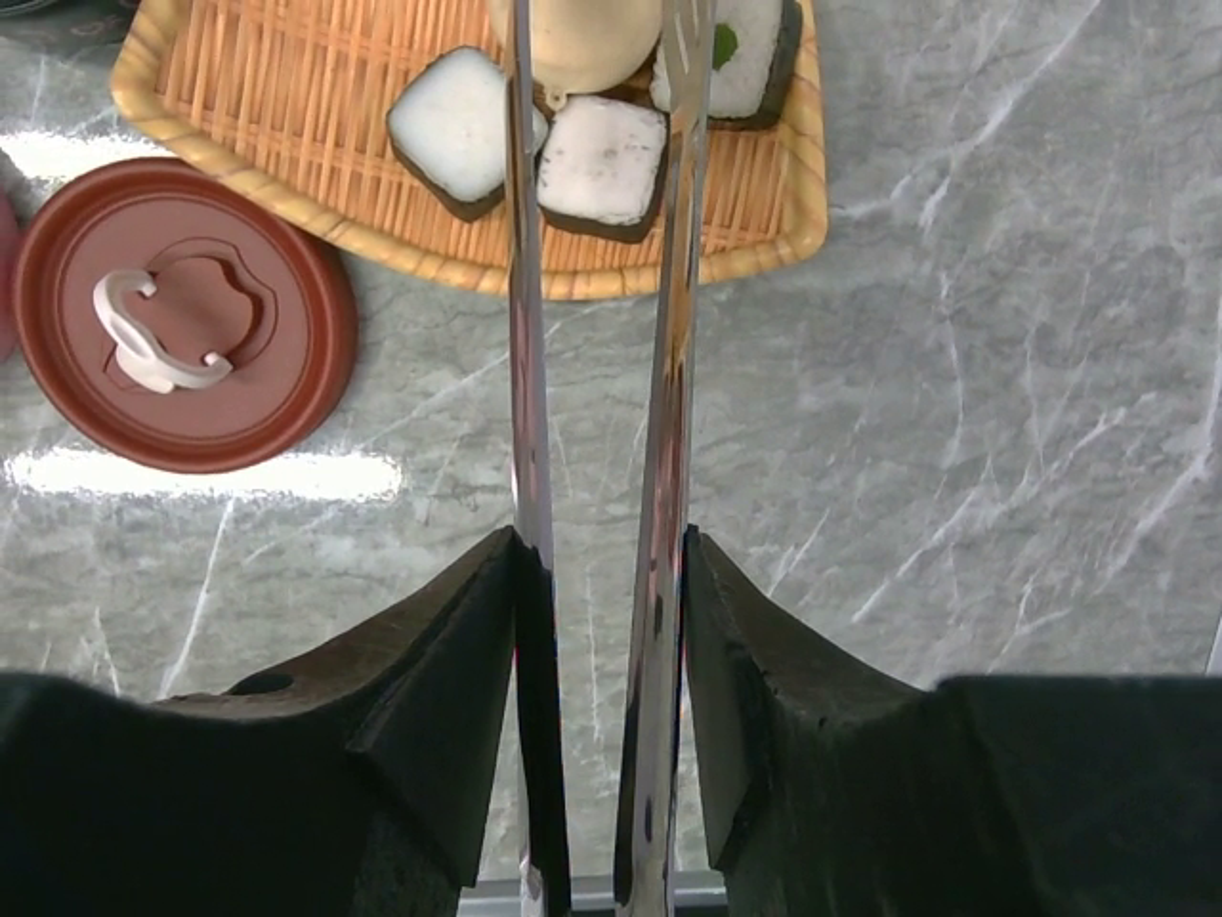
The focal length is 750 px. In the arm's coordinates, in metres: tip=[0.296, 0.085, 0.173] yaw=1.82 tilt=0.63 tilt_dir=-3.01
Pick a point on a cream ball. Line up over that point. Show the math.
Cream ball: pixel (571, 39)
Going straight down, the gripper lands at: (582, 400)
Offset right in the image ~ -0.002 m
Offset up in the image ~ 0.123 m
Image right, in the arm's axes = (cos(yaw), sin(yaw)) = (cos(1.82), sin(1.82)) = (-0.247, 0.969)
Image up, in the arm's axes = (-sin(yaw), cos(yaw)) = (-0.969, -0.247)
Move = offset right * image right + offset up * image up = -0.002 * (-0.247, 0.969) + 0.123 * (-0.969, -0.247) = (-0.119, -0.032) m
Target = tip + move = (0.296, 0.085) + (-0.119, -0.032) = (0.177, 0.053) m
Length of the move = sqrt((-0.119)**2 + (-0.032)**2) = 0.123 m
Lined up before the move (within 0.02 m)? 0.123 >= 0.02, so no
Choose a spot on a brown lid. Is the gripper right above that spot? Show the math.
Brown lid: pixel (182, 316)
Going straight down, the gripper lands at: (582, 400)
Offset right in the image ~ -0.143 m
Offset up in the image ~ 0.037 m
Image right, in the arm's axes = (cos(yaw), sin(yaw)) = (cos(1.82), sin(1.82)) = (-0.247, 0.969)
Image up, in the arm's axes = (-sin(yaw), cos(yaw)) = (-0.969, -0.247)
Move = offset right * image right + offset up * image up = -0.143 * (-0.247, 0.969) + 0.037 * (-0.969, -0.247) = (-0.001, -0.148) m
Target = tip + move = (0.296, 0.085) + (-0.001, -0.148) = (0.295, -0.063) m
Length of the move = sqrt((-0.001)**2 + (-0.148)**2) = 0.148 m
Lined up (within 0.02 m)? 0.148 >= 0.02, so no
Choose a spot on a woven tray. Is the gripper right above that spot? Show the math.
Woven tray: pixel (268, 98)
Going straight down, the gripper lands at: (582, 400)
Offset right in the image ~ -0.102 m
Offset up in the image ~ 0.109 m
Image right, in the arm's axes = (cos(yaw), sin(yaw)) = (cos(1.82), sin(1.82)) = (-0.247, 0.969)
Image up, in the arm's axes = (-sin(yaw), cos(yaw)) = (-0.969, -0.247)
Move = offset right * image right + offset up * image up = -0.102 * (-0.247, 0.969) + 0.109 * (-0.969, -0.247) = (-0.080, -0.126) m
Target = tip + move = (0.296, 0.085) + (-0.080, -0.126) = (0.216, -0.041) m
Length of the move = sqrt((-0.080)**2 + (-0.126)**2) = 0.149 m
Lined up (within 0.02 m)? 0.149 >= 0.02, so no
